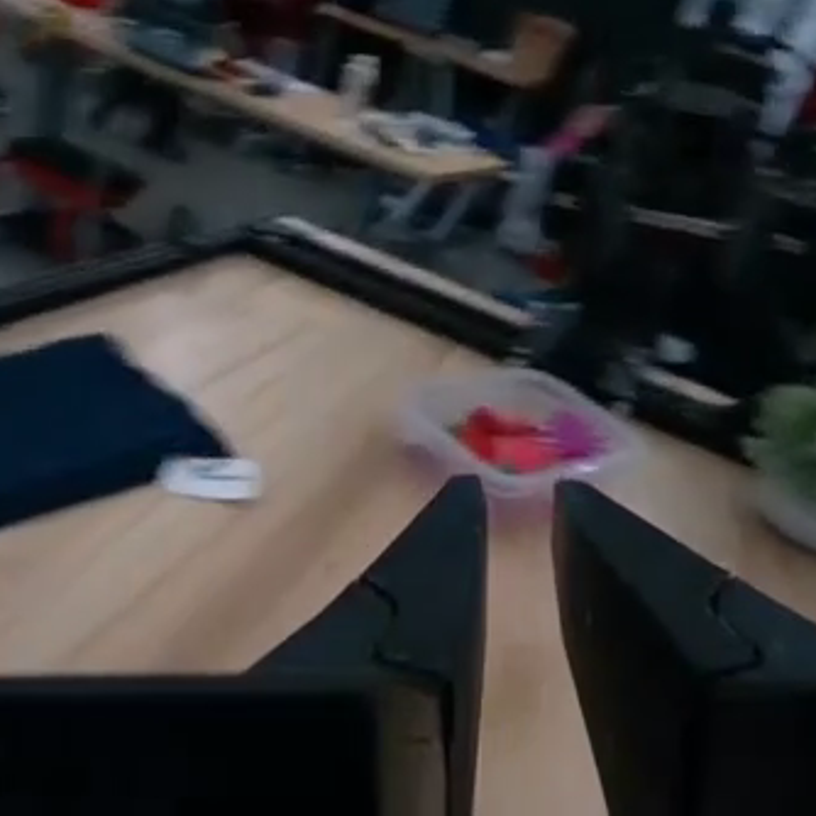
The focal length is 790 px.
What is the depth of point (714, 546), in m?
0.59
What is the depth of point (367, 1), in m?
5.31
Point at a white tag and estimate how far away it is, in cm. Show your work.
Pixel: (201, 477)
Opposite edges: (157, 478), (260, 482)
Span in the image = √((260 - 157)² + (482 - 478)²) = 103 px
Physical span ≈ 5.8 cm
Depth = focal length × physical span / span in the image = 790 × 5.8 / 103 = 44.5 cm
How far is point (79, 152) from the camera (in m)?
2.81
